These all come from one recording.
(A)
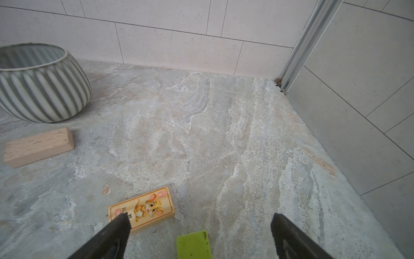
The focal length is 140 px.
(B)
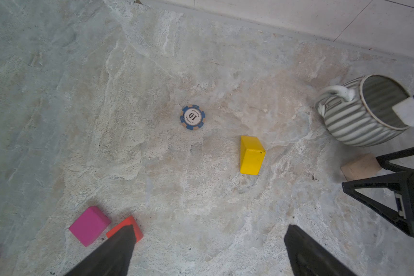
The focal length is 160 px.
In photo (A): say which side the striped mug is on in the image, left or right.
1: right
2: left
2

